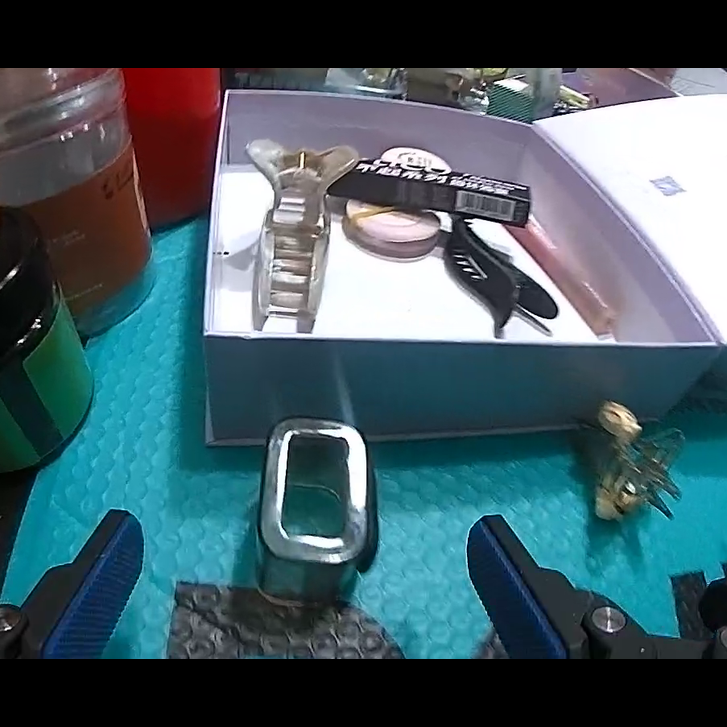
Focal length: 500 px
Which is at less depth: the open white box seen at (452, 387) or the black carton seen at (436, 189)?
the open white box
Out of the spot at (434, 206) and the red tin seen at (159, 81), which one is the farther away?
the spot at (434, 206)
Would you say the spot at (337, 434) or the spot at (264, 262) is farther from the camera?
the spot at (264, 262)
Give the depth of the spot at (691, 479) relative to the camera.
around 8.2 inches
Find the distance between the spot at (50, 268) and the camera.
around 5.6 inches
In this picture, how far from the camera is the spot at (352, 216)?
around 10.5 inches
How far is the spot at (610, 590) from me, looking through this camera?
around 6.5 inches
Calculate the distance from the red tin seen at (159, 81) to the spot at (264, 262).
around 4.3 inches
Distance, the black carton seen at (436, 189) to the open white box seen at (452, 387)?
around 5.5 inches
